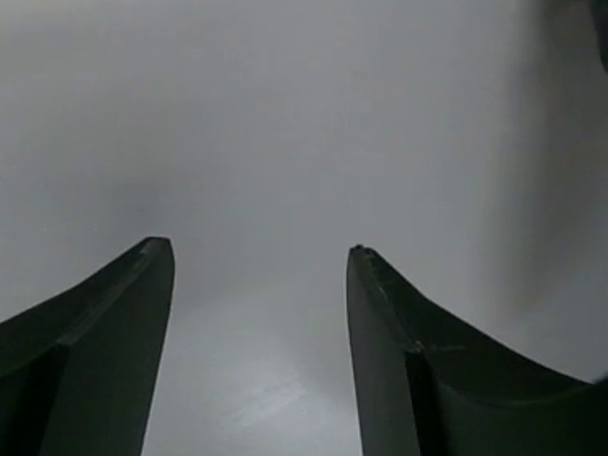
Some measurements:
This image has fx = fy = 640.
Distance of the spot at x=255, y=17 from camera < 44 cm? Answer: yes
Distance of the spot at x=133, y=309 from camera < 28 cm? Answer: yes
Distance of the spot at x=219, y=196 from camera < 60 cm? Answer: yes
